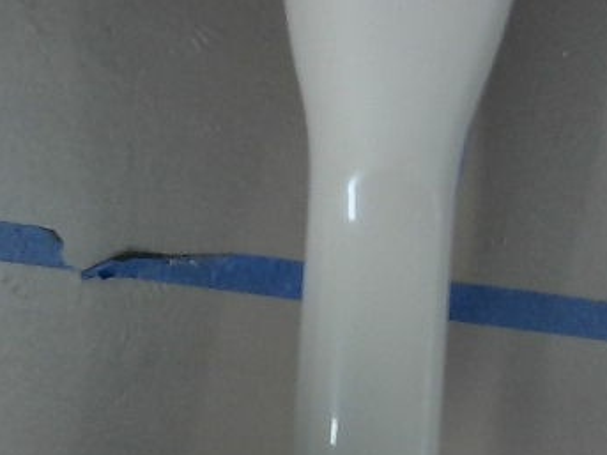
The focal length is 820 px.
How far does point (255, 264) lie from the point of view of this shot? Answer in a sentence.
Point (255, 264) appears at a camera distance of 7.5 inches.
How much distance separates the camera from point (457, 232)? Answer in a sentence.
The camera sees point (457, 232) at a depth of 7.4 inches.
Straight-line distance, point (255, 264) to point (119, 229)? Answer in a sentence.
Going straight from point (255, 264) to point (119, 229) covers 1.3 inches.
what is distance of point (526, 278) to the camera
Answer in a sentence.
Along the camera's viewing axis, point (526, 278) is 7.5 inches out.
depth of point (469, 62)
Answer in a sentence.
The estimated depth of point (469, 62) from the camera is 4.9 inches.
